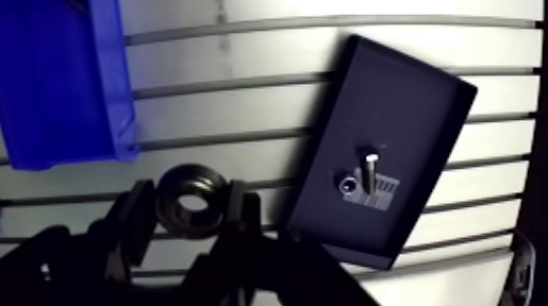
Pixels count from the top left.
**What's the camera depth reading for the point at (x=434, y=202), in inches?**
16.3 in or so.

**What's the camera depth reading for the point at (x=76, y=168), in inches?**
14.6 in or so.

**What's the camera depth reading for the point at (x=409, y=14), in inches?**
13.3 in or so.

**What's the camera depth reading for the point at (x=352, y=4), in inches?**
13.1 in or so.

